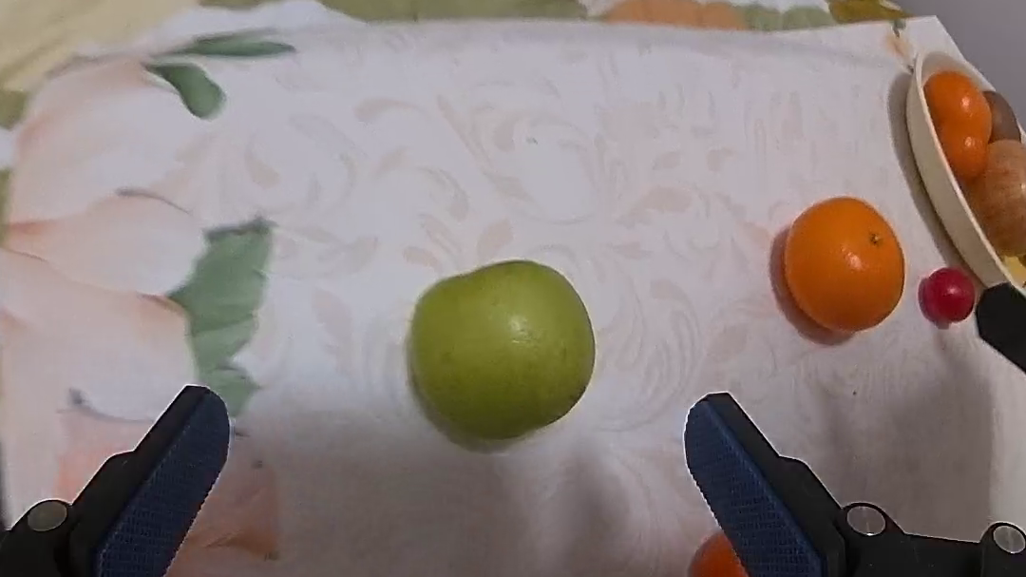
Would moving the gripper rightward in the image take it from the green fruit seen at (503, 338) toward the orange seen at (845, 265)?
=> Yes.
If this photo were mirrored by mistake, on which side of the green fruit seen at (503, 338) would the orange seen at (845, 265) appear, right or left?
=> Left.
